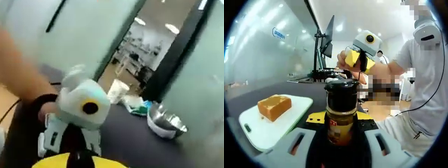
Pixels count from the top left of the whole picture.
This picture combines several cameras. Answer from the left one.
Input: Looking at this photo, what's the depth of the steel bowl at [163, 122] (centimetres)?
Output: 58.7 cm
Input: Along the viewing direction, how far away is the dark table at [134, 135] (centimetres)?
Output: 51.5 cm
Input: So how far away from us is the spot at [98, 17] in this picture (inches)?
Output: 64.2 in
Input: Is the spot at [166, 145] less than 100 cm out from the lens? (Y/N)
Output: Y
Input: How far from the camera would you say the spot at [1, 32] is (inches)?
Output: 9.2 in
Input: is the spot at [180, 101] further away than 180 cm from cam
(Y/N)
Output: N
